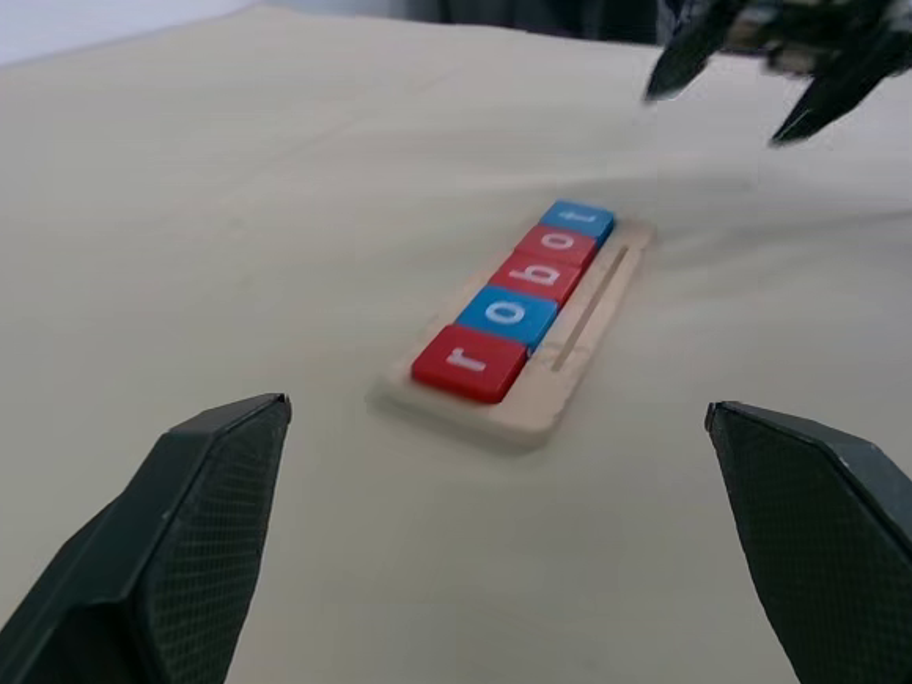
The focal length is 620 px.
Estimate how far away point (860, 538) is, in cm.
6.5
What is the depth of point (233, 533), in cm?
7.4
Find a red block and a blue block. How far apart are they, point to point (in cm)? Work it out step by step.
Red block: at (475, 365), depth: about 19.3 cm
Blue block: at (503, 313), depth: about 21.8 cm
Gap across the image: about 2.2 cm
Depth gap = 21.8 - 19.3 = 2.5 cm
Total distance = sqrt(gap across the image^2 + depth gap^2) = sqrt(2.2^2 + 2.5^2) = 3.3 cm
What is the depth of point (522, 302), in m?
0.224
